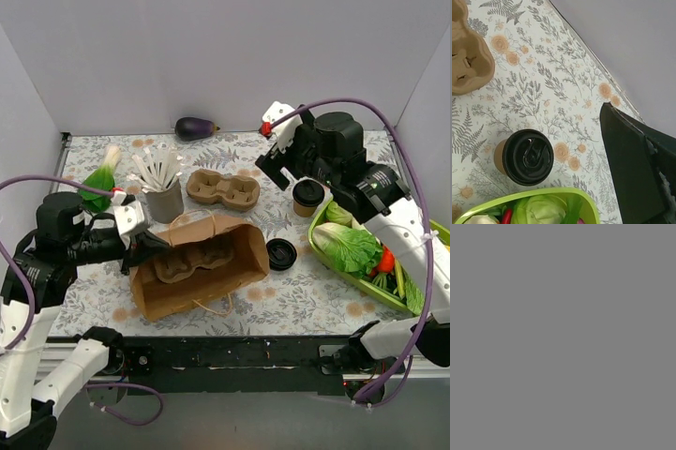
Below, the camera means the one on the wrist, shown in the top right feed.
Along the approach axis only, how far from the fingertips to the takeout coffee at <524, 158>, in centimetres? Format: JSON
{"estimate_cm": 8.9}
